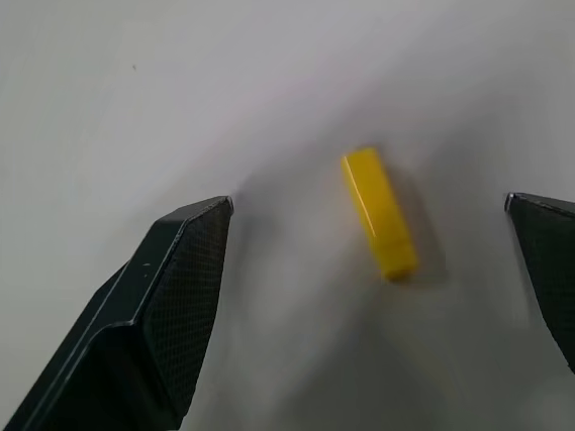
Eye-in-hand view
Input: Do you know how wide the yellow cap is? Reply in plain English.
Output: I'd estimate 1.0 cm.
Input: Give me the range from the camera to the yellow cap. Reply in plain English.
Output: Depth: 10.4 cm.
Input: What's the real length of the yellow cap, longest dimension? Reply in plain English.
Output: Around 3.5 cm long.
